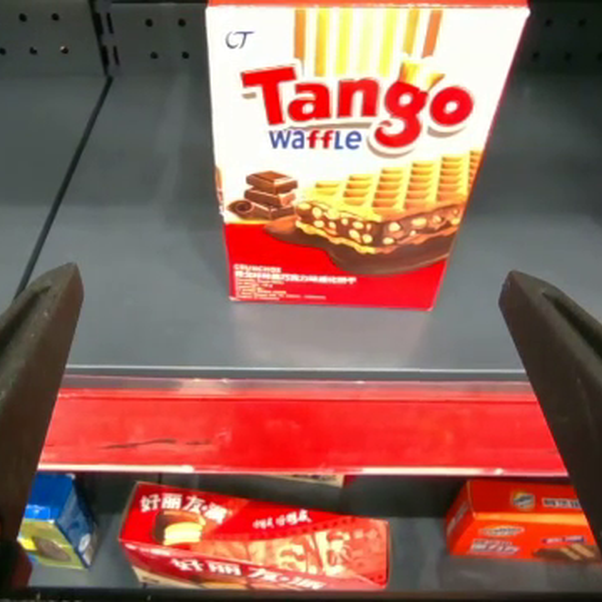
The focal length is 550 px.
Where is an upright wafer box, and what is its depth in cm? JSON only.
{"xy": [365, 151], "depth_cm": 19.7}
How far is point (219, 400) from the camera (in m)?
0.230
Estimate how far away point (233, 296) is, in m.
0.261
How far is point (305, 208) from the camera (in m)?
0.217
